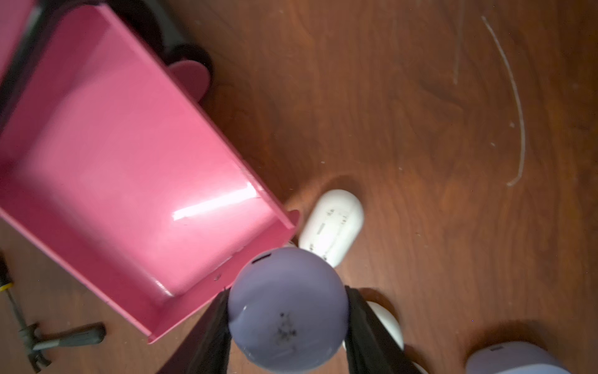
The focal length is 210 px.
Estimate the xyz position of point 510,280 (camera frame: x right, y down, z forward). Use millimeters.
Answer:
(169, 68, 160)

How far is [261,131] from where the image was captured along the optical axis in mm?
204

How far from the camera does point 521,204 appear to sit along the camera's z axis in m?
0.155

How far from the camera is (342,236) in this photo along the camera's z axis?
16.7 cm

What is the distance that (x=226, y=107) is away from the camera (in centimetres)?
21.2

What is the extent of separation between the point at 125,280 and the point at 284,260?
19.6 centimetres

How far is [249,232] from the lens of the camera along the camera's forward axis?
0.184 meters

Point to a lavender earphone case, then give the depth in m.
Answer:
(287, 311), 0.075 m

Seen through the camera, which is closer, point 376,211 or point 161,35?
point 161,35

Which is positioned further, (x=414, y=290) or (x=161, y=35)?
(x=414, y=290)

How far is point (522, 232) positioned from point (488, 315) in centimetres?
6.6

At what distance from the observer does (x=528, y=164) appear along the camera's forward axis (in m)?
0.152

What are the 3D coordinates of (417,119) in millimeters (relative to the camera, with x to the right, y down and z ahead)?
(103, -49, 169)

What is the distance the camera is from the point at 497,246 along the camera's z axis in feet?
0.527

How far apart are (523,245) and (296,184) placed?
17.9 centimetres

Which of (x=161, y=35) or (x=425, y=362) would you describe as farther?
(x=425, y=362)

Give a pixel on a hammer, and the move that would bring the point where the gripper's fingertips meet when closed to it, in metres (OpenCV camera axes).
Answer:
(64, 340), offset (-0.316, 0.154, 0.198)

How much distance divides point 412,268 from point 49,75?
29.3cm

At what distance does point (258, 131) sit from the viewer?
205 mm
